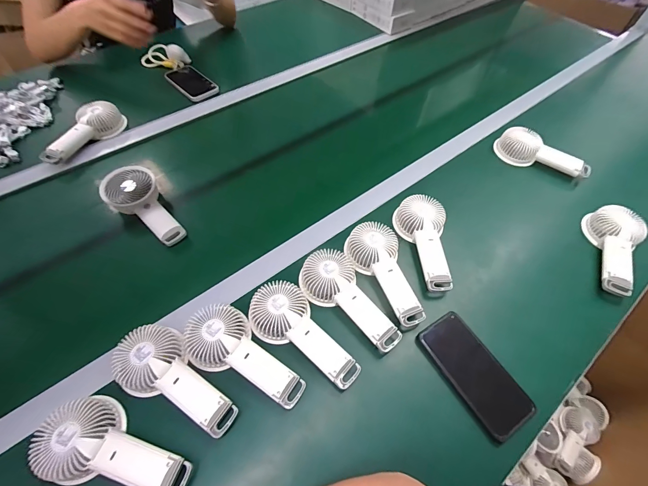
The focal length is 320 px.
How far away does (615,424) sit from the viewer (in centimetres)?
84.7

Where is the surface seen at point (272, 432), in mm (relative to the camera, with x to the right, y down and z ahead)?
(-74, 275, 459)

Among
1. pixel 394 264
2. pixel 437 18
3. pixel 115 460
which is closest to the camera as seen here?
pixel 115 460

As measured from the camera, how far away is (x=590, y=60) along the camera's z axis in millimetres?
939

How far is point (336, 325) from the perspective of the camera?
47.8 cm

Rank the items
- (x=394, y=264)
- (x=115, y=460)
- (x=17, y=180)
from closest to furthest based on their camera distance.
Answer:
1. (x=115, y=460)
2. (x=394, y=264)
3. (x=17, y=180)

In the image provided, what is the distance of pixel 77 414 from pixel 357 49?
1.080m

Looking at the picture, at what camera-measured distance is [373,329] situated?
44.4 centimetres

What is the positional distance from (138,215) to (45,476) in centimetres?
37.0

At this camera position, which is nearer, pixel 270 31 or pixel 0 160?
pixel 0 160

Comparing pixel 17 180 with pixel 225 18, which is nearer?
pixel 17 180

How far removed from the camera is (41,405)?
0.398 m

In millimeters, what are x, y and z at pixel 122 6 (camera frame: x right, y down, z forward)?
(-403, -473, 634)

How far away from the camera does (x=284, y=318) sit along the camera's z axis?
43.5 centimetres

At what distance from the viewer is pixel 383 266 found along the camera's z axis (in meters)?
0.493

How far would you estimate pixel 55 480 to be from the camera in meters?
0.333

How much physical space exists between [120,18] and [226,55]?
0.337m

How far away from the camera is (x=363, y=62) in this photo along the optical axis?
1008 millimetres

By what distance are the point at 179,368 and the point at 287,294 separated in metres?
0.166

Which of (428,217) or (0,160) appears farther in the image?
(0,160)

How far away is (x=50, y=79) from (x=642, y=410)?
168.6 cm

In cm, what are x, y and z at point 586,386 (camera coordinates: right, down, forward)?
(80.7, 44.0, 97.5)

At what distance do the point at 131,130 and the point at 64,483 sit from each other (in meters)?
0.645
